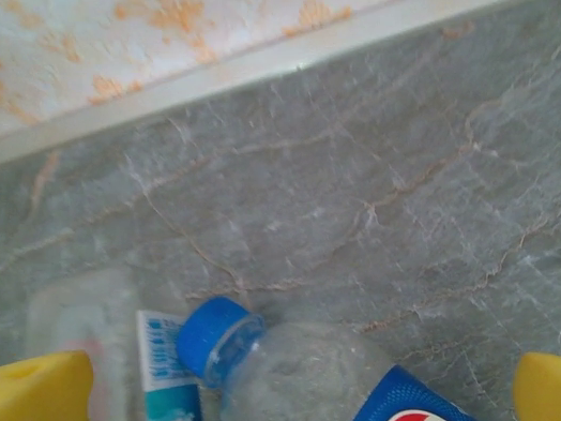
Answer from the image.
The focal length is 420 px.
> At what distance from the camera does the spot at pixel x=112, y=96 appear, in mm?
274 mm.
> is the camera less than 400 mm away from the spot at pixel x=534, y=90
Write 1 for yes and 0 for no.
1
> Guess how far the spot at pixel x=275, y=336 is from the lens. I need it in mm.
140 mm.
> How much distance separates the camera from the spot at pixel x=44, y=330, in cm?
15.8 cm.
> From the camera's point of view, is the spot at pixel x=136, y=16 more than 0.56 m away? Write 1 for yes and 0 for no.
0
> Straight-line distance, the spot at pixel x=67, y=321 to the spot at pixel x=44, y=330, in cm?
1.0 cm.
